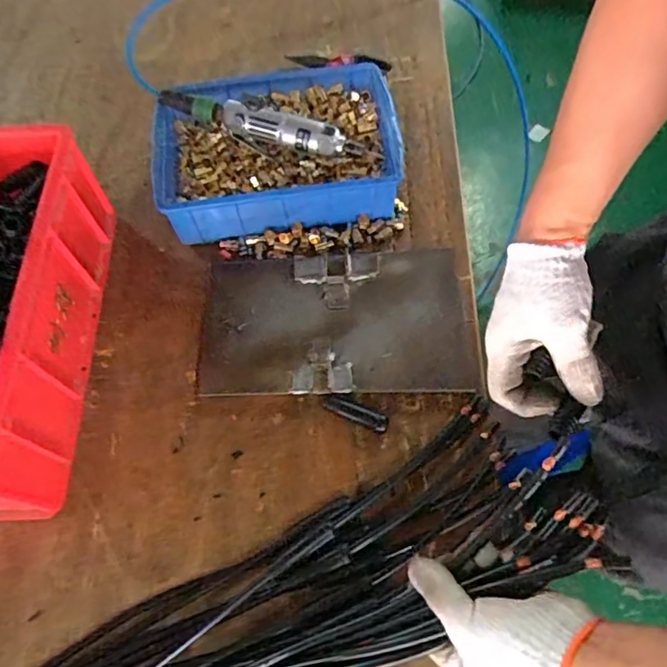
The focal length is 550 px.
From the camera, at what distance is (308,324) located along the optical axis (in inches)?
24.67

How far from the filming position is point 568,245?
0.426m

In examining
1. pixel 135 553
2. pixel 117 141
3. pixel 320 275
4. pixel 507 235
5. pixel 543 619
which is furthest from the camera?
pixel 507 235

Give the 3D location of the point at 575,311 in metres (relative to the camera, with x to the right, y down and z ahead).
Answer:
(0.182, -0.017, 0.415)

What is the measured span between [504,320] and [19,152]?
55.4 cm

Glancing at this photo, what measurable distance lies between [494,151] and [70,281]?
157.4 centimetres

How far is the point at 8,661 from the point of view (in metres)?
0.498

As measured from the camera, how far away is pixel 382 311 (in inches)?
25.07

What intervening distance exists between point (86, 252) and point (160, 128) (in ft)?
0.629

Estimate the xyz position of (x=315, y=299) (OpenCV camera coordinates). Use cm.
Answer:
(-2.1, -4.0, 64.0)

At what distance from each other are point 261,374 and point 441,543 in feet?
0.832

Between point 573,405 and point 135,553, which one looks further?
point 135,553

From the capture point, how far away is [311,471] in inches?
22.53

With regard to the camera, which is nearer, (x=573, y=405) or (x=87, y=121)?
(x=573, y=405)

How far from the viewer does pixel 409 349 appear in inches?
24.25

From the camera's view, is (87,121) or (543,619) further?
(87,121)

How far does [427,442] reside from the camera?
58.2 cm

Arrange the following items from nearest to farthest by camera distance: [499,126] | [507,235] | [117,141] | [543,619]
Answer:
[543,619], [117,141], [507,235], [499,126]

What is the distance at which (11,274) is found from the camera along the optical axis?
52.5cm

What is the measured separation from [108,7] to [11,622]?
0.901 m

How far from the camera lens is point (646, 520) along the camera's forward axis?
0.542 meters

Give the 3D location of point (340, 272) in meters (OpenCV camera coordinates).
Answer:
(0.008, -0.072, 0.648)

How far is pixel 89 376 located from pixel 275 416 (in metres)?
0.221
